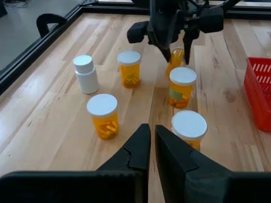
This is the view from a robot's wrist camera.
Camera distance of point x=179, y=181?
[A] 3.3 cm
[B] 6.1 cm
B
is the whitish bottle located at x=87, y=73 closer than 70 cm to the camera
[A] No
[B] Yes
B
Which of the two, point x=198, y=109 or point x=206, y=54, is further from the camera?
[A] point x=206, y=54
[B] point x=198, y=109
A
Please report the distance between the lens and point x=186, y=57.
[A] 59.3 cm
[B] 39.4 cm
B
